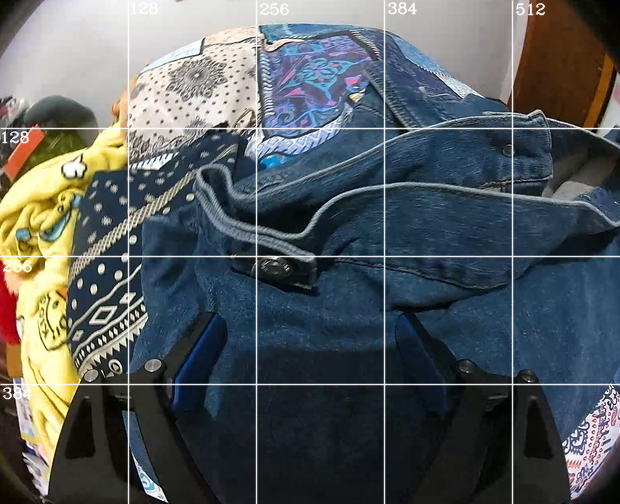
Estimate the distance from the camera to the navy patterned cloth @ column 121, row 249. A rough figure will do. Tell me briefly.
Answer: It's about 0.16 m away.
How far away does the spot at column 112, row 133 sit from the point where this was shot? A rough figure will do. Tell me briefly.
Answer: 0.25 m, roughly.
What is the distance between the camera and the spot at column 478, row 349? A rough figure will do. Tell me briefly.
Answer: Somewhere near 0.08 m.
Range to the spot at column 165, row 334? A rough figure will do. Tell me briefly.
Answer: 0.10 m, roughly.
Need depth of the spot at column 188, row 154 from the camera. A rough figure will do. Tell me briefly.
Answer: Somewhere near 0.24 m.
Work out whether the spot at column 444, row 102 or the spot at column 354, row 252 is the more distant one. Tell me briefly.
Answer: The spot at column 444, row 102 is further away.
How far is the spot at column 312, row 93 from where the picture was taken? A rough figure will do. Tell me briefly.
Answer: 0.27 m from the camera.
